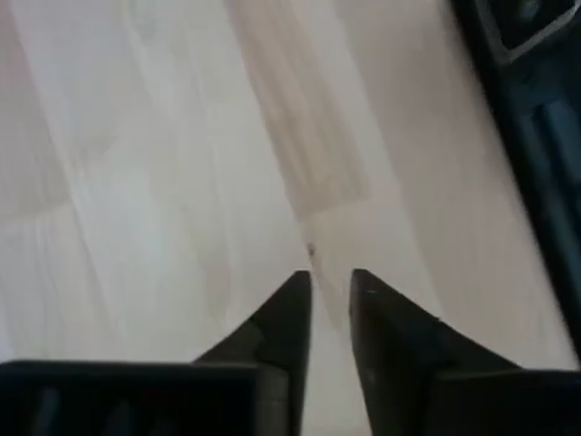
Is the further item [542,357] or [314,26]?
[314,26]

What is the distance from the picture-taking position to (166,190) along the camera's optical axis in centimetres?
16.2

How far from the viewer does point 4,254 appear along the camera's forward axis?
0.163 metres

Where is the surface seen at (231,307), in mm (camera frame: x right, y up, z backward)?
(-23, -35, -155)

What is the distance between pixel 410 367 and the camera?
0.060 meters

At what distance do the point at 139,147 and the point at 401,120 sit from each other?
10.9 cm

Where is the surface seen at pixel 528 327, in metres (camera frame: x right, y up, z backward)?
(0.091, -0.042, -0.149)

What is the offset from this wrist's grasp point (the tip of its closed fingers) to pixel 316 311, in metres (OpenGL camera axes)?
(0.001, -0.016, -0.044)

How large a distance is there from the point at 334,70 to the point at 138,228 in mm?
104

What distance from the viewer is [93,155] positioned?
167 mm

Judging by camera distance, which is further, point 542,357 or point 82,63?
point 82,63

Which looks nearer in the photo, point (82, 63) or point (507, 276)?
point (507, 276)

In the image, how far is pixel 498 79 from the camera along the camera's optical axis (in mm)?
159

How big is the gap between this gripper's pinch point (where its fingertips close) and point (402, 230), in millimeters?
59

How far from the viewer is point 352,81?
16.4 cm

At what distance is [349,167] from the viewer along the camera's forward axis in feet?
0.521

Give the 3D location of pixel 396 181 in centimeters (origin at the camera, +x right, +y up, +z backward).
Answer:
(4.2, 1.5, -15.7)

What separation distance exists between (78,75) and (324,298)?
0.144m

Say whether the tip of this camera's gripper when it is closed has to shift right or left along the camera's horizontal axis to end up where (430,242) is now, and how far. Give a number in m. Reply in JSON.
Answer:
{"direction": "right", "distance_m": 0.045}

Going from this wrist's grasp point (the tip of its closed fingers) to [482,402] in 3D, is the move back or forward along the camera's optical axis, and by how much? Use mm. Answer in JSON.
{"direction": "back", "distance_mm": 68}

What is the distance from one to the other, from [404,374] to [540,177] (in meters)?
0.128

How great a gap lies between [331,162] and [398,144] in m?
0.028

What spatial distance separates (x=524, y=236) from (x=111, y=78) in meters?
0.184

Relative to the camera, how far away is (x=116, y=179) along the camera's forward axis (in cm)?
16.4

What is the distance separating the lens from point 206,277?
6.17 inches
